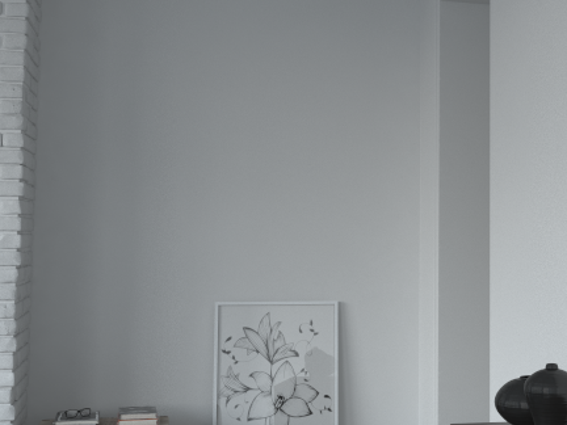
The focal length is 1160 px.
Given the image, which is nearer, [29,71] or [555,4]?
[555,4]

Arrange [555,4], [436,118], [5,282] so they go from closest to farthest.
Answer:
[555,4] < [5,282] < [436,118]

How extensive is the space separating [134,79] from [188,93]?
28cm

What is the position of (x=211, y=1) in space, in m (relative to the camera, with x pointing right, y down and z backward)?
(-0.38, -1.11, -6.18)

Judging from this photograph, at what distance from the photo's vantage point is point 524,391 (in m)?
3.51

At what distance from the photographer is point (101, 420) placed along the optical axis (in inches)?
230

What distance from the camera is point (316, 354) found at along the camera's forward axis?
20.2 feet

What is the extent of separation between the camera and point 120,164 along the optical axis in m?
6.12

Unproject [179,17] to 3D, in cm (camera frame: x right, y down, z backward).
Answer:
(-54, -102, -616)

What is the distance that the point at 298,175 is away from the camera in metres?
6.21

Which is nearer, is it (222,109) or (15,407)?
(15,407)

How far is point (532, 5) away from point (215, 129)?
2.26 metres

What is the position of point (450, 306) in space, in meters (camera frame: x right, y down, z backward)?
(0.85, 0.48, -5.88)

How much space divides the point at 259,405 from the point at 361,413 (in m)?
0.55

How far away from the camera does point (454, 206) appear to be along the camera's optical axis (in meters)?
5.89

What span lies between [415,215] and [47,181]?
191 centimetres

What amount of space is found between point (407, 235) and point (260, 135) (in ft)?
3.12

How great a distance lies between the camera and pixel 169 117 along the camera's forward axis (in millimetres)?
6147

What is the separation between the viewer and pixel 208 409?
615 centimetres

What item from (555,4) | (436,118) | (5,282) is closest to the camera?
(555,4)

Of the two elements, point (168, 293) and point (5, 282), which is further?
point (168, 293)

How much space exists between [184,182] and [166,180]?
0.31 feet

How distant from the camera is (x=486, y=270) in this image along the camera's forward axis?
19.4 ft
